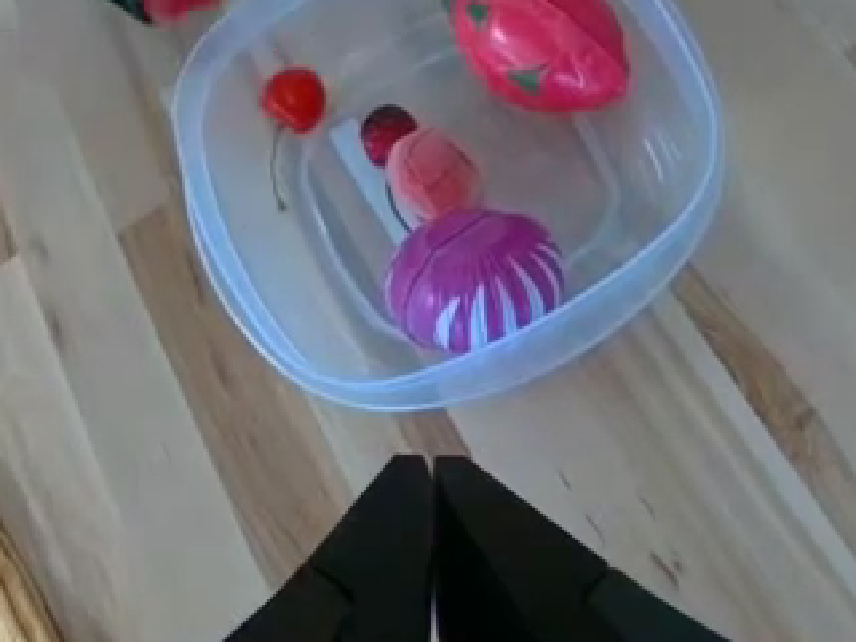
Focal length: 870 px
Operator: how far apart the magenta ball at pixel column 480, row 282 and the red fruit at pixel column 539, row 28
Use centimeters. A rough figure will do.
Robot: My estimate is 8 cm.
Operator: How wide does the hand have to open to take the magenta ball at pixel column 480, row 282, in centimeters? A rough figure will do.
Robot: 6 cm, roughly.
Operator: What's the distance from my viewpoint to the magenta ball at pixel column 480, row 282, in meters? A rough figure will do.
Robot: The camera is 0.26 m from the magenta ball at pixel column 480, row 282.
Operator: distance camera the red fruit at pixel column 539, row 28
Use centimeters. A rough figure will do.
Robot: Depth: 27 cm.
